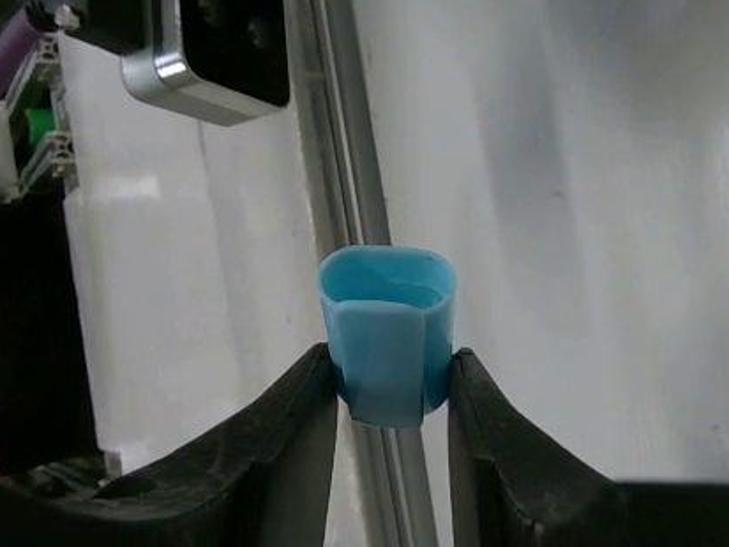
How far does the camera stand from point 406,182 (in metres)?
0.334

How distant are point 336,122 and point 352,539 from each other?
237 mm

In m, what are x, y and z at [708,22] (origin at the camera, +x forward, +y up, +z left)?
(0.204, 0.078, -0.106)

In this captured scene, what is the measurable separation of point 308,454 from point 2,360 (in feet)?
3.257

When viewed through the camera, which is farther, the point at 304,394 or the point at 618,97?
the point at 618,97

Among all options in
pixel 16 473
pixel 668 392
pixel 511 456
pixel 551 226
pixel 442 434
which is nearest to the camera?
pixel 511 456

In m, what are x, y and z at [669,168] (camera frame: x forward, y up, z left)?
(0.220, 0.035, -0.100)

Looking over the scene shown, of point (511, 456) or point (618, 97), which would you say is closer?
point (511, 456)

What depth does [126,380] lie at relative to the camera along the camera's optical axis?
0.755m

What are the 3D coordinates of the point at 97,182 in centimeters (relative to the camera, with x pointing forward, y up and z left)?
(76.5, 9.7, 28.4)

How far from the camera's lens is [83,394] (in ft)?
3.337

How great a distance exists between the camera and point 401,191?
1.108ft

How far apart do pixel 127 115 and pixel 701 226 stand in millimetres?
566

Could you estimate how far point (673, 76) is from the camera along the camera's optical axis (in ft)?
0.707

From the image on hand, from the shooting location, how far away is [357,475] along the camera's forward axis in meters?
0.389

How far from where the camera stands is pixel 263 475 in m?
0.082

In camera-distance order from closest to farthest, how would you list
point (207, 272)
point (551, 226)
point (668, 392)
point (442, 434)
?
point (668, 392) → point (551, 226) → point (442, 434) → point (207, 272)

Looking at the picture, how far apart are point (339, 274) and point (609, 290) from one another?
154mm

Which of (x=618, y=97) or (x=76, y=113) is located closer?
(x=618, y=97)

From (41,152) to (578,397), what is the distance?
2.549ft

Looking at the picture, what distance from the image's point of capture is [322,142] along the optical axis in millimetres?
401

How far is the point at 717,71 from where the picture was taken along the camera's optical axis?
0.668 ft

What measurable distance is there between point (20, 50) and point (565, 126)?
177 mm
